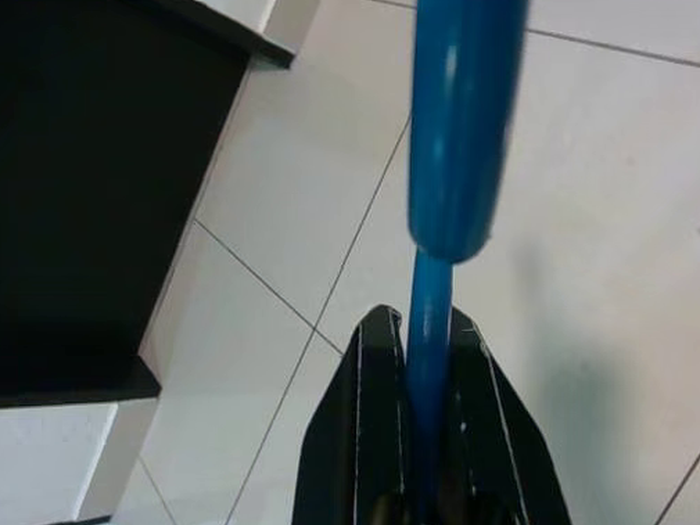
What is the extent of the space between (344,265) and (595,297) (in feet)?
1.35

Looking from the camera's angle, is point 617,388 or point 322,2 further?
point 322,2

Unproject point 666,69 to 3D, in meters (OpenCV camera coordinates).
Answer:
(0.372, -0.227, 0.640)

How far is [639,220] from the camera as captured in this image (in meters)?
0.64

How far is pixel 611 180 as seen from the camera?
0.67 metres

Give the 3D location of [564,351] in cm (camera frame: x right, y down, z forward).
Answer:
(26.0, 10.8, 67.9)

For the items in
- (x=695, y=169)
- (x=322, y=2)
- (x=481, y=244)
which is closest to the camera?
(x=481, y=244)

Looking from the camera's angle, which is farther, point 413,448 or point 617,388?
point 617,388

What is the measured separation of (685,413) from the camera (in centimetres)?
58.4

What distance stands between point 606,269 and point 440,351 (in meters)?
0.65

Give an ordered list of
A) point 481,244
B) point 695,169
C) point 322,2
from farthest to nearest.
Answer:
point 322,2
point 695,169
point 481,244

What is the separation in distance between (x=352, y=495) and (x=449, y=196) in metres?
0.04

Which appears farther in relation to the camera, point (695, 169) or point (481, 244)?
point (695, 169)

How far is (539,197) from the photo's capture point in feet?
2.38

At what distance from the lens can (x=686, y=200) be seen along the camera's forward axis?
608 millimetres

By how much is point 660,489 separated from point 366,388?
648mm

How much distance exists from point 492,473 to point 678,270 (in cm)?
63.8

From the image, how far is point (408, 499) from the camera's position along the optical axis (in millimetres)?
70

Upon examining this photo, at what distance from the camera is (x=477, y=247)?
0.07 metres

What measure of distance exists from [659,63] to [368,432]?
726mm

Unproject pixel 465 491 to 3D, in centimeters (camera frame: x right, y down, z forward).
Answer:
(1.4, 2.8, 7.0)

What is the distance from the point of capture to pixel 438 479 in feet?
0.26

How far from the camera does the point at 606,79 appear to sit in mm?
687
